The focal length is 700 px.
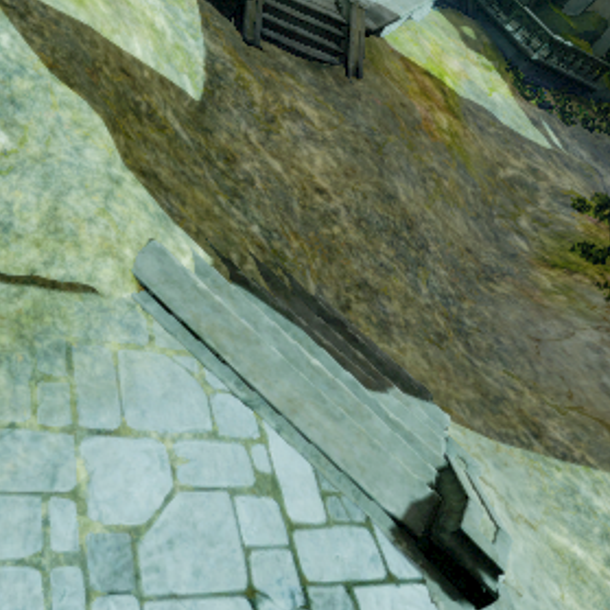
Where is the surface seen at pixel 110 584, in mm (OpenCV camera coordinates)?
(-1326, 1802, 4931)

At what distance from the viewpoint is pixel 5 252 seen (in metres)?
5.87

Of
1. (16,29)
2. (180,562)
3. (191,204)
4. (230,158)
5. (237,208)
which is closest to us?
(180,562)

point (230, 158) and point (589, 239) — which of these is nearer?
point (230, 158)

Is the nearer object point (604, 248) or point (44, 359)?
point (44, 359)

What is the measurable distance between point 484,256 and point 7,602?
12696 mm

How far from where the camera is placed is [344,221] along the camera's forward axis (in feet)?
39.3

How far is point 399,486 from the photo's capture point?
7.13 metres

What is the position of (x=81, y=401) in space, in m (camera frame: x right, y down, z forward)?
(-1.79, 0.73, 5.58)

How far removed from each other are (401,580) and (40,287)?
391 cm

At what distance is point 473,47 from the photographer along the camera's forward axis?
84.8ft

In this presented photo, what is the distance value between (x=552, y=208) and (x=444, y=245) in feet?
23.7

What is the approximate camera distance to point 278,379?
704 centimetres

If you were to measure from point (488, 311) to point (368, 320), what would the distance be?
3.90 meters

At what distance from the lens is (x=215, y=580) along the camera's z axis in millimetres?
5443

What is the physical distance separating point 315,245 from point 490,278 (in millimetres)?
5079

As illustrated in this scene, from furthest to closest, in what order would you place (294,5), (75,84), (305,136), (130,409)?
(294,5), (305,136), (75,84), (130,409)

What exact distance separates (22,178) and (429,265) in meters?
8.54

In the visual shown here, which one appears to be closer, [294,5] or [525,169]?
[294,5]

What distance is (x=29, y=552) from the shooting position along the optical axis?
4701 mm

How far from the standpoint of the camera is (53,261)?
6.16 metres

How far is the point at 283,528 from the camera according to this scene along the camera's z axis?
6094mm

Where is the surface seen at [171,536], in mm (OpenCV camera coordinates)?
(-1012, 1631, 5415)
